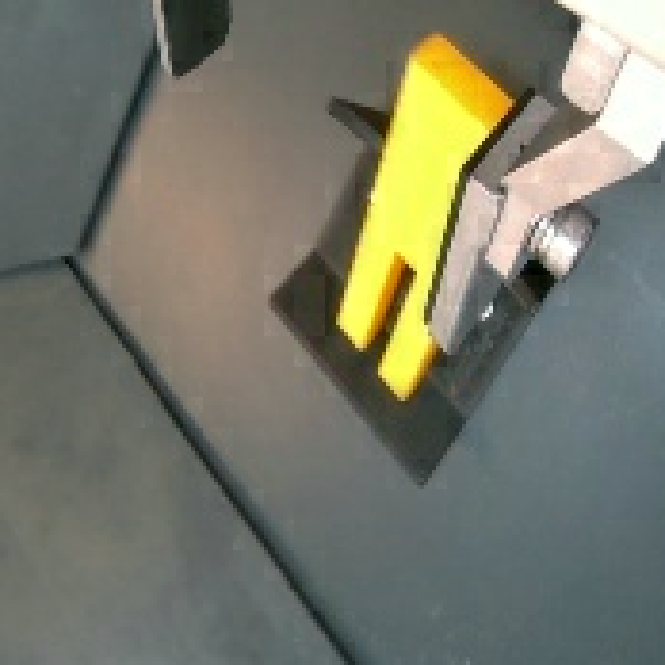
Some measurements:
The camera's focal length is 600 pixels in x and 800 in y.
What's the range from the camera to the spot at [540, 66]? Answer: The spot at [540, 66] sits about 31 centimeters away.
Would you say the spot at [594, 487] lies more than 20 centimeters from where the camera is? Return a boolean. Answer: True
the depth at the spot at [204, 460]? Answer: Its depth is about 44 centimeters.
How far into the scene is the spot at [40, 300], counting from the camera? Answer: 46 centimeters, roughly.
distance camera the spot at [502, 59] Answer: That's 32 centimeters.
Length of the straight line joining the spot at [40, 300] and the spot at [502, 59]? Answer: Estimated: 37 centimeters.
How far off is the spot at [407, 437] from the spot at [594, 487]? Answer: approx 10 centimeters
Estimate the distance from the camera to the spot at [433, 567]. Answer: I'd estimate 38 centimeters.
